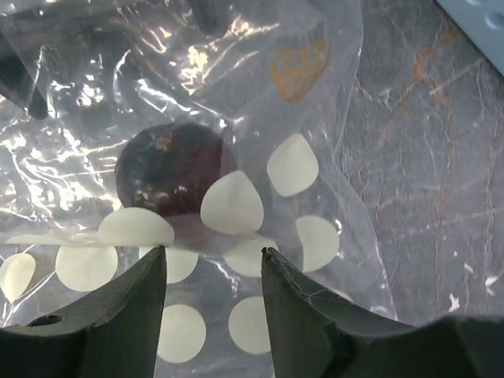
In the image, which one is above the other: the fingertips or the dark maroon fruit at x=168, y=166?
the dark maroon fruit at x=168, y=166
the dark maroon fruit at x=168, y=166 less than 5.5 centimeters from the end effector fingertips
yes
